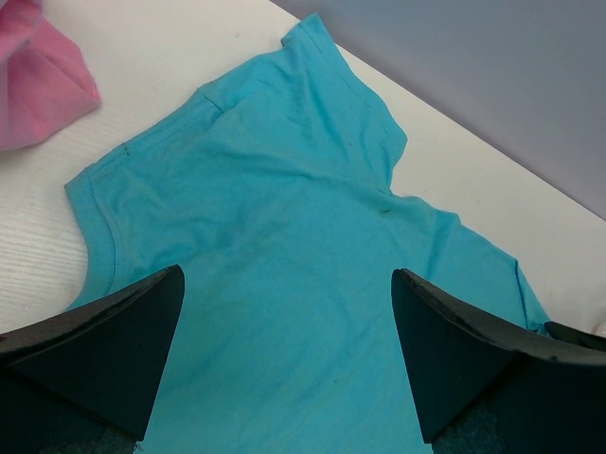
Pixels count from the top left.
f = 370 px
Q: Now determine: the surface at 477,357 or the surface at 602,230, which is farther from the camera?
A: the surface at 602,230
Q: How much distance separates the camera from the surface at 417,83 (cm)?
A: 42.8 cm
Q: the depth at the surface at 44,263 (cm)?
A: 22.8 cm
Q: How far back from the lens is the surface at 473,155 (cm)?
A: 48.3 cm
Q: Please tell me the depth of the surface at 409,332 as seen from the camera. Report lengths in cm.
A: 12.6 cm
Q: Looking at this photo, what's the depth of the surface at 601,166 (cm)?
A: 51.3 cm
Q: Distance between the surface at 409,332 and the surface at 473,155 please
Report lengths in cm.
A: 42.5 cm
